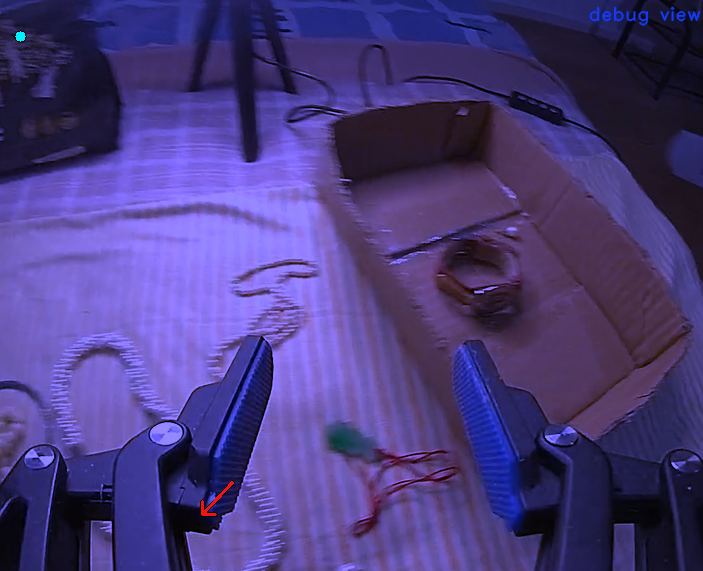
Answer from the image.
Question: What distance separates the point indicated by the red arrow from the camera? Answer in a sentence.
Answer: The range from the camera to the point indicated by the red arrow is 67 millimetres.

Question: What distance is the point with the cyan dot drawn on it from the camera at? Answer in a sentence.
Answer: The estimated depth of the point with the cyan dot drawn on it from the camera is 225 millimetres.

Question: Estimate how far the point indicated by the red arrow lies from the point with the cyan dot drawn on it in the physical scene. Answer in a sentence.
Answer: Taking depth into account, the point with the cyan dot drawn on it and the point indicated by the red arrow are 352 millimetres apart.

